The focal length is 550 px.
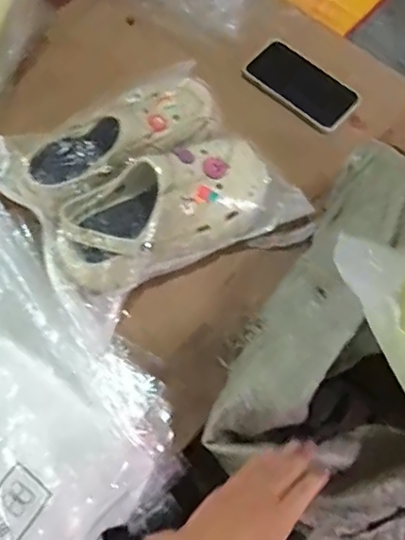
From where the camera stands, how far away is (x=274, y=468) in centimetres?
50.0

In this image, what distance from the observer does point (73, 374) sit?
0.601 meters

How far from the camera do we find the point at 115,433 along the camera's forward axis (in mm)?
578

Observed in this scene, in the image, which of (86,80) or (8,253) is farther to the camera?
(86,80)

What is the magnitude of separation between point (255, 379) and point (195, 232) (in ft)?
0.582

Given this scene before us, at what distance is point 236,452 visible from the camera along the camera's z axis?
0.576 m

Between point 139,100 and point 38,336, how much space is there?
0.308m

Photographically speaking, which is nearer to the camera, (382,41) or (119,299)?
(119,299)

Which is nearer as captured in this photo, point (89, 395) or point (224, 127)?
point (89, 395)

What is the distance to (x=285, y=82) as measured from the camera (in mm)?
763

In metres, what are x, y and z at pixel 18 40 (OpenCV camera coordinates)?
(-0.254, -0.316, 0.737)

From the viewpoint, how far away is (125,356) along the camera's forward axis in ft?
2.053

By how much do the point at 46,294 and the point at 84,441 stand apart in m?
0.164

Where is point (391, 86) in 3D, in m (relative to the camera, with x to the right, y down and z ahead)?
(0.261, -0.254, 0.750)

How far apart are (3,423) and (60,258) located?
18.1cm

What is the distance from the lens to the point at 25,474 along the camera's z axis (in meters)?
0.570

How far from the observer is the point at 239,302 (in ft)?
2.202

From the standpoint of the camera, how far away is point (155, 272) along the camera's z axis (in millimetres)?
661

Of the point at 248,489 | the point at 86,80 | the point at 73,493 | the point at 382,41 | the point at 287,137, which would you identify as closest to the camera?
the point at 248,489

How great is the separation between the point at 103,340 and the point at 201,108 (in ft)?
0.972

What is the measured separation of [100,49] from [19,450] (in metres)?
0.589

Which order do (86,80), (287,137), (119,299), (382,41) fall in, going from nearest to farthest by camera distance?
1. (119,299)
2. (287,137)
3. (86,80)
4. (382,41)

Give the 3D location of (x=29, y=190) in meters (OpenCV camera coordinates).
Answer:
(-0.201, -0.092, 0.634)
